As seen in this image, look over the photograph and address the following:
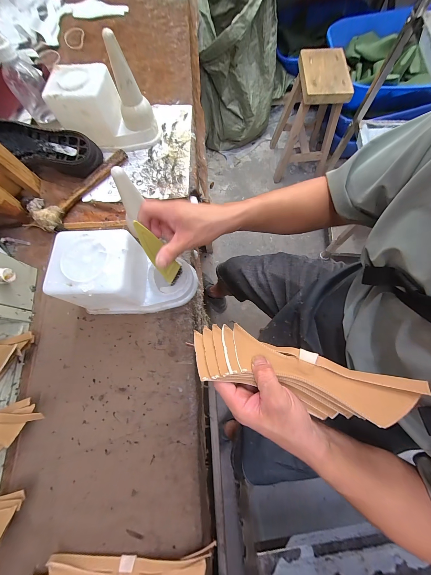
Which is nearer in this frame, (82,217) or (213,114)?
(82,217)

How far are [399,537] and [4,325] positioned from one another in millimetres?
642

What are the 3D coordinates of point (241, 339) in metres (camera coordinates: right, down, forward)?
(0.032, 0.065, 0.259)

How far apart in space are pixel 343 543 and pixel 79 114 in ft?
3.527

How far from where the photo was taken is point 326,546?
451 mm

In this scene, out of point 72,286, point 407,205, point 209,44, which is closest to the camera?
point 407,205

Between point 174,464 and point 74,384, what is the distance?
208 mm

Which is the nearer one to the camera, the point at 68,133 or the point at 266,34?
the point at 68,133

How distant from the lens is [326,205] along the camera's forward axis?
331 millimetres

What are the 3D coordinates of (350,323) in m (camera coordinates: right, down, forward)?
(0.221, 0.060, 0.339)

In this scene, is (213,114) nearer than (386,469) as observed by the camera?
No

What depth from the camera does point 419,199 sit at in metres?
0.220

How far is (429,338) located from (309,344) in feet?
0.794

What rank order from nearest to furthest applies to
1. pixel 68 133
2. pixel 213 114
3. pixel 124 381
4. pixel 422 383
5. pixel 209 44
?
pixel 422 383 → pixel 124 381 → pixel 68 133 → pixel 209 44 → pixel 213 114

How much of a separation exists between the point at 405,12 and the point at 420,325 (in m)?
1.843

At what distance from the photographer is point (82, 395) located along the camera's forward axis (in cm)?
34.2

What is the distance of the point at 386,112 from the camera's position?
3.436 feet

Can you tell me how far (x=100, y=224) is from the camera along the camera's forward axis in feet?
1.459

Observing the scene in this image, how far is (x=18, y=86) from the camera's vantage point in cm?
43.2

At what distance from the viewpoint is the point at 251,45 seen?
1.060 metres

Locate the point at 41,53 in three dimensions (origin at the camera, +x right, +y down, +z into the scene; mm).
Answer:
(-539, -725, 640)

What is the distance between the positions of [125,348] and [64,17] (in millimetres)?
1133

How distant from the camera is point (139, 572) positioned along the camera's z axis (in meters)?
0.263
